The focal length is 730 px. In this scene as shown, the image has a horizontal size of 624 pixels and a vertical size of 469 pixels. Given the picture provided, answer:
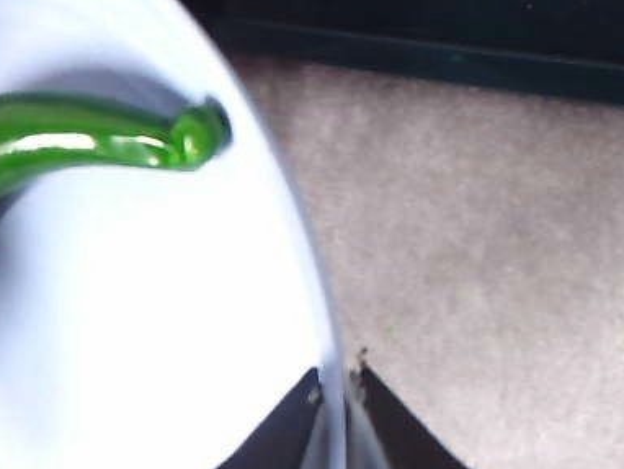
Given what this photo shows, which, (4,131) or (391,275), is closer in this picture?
(4,131)

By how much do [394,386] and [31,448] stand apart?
0.366 ft

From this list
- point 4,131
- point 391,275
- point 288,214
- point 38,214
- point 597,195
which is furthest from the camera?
point 391,275

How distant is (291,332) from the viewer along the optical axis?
147 mm

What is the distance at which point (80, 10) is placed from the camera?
0.497ft

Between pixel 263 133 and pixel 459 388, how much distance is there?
14.3 cm

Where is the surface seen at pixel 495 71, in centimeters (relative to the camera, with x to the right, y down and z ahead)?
(5.2, -4.6, 20.8)

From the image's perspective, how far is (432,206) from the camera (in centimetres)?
22.9

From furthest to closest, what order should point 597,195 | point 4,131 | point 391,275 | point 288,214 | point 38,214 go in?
point 391,275
point 597,195
point 38,214
point 4,131
point 288,214

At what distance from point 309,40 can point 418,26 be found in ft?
0.121

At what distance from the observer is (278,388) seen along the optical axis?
152mm

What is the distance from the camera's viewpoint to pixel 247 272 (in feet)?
0.499

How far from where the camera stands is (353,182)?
241 millimetres

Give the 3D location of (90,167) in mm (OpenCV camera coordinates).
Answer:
(-50, -15, 171)

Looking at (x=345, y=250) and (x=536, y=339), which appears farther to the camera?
(x=345, y=250)

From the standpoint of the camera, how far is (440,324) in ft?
0.763

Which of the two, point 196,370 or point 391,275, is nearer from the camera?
point 196,370

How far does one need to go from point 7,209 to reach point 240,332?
7.2cm

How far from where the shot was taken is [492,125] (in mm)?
216

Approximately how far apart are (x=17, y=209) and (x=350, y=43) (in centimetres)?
11.0

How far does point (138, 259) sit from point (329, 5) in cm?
11.1

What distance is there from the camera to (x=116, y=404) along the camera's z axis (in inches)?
7.16

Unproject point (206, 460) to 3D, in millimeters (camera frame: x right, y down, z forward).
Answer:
(-24, 51, 168)
